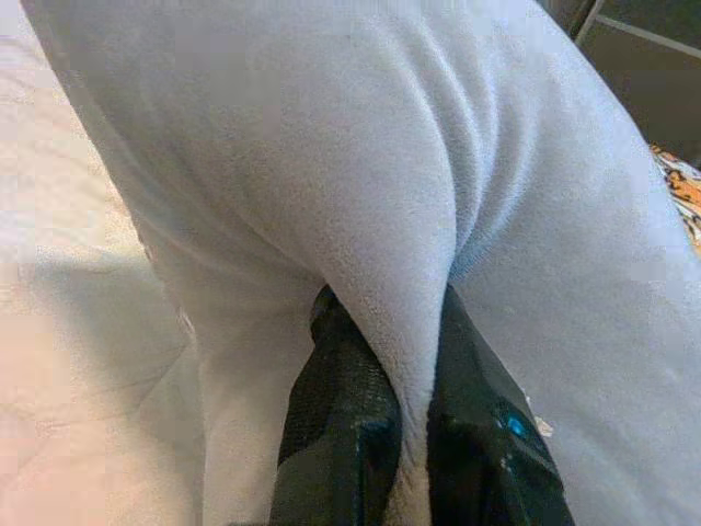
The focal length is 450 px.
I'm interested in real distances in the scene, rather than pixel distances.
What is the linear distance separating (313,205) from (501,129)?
47 mm

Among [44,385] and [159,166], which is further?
[44,385]

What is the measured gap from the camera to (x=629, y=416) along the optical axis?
0.094 m

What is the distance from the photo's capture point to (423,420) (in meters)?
0.061

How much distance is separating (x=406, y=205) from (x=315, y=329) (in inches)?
0.94

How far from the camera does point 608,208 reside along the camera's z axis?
4.04 inches

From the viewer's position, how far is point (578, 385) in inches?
3.76

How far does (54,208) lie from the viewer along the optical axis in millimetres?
385

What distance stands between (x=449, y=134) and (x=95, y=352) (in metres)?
0.298

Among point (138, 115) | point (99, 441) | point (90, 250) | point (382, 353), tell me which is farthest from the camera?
point (90, 250)

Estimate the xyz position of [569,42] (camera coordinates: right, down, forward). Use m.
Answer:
(0.055, -0.057, 0.112)

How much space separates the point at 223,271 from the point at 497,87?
7.9cm

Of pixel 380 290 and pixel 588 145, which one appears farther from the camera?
pixel 588 145

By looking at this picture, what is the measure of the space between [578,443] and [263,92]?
9.1 centimetres

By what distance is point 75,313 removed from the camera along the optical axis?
1.026 feet

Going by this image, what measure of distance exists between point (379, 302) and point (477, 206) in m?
0.037

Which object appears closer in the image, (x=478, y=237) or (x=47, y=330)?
(x=478, y=237)

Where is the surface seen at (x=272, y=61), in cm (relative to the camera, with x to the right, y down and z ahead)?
(-1.4, -3.5, 7.6)

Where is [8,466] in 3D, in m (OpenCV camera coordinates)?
(-0.183, 0.105, 0.234)

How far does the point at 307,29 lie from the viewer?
77mm

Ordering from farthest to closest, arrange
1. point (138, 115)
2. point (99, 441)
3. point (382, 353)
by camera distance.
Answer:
point (99, 441), point (138, 115), point (382, 353)

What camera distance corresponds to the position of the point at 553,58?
0.105 meters

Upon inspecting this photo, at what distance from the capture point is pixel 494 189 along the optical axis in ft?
0.307
